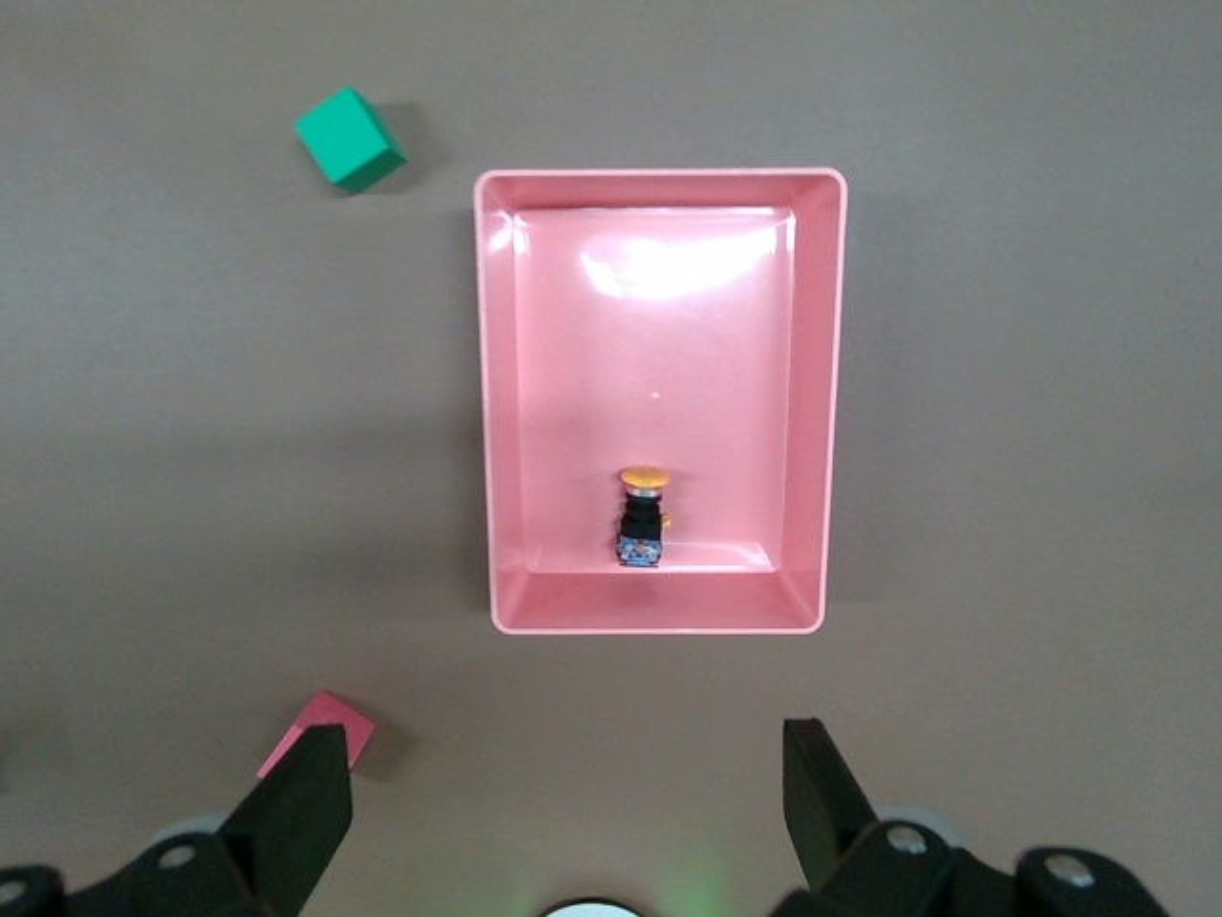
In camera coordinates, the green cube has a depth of 20in.
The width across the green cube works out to 2in.
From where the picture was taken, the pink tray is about 23in away.
